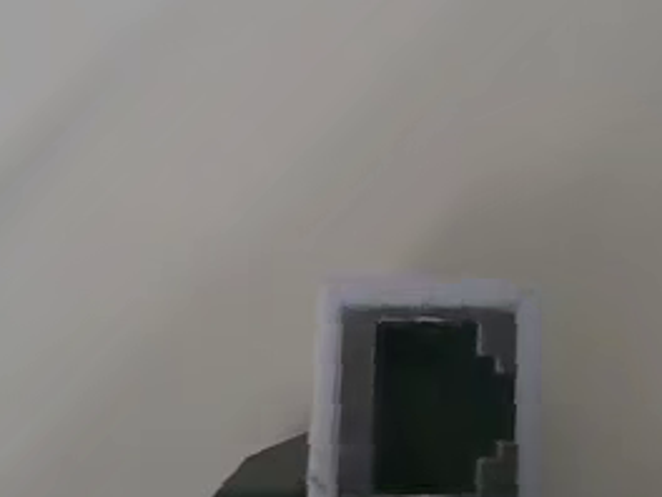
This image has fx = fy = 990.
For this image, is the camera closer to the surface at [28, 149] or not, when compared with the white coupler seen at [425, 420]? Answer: No
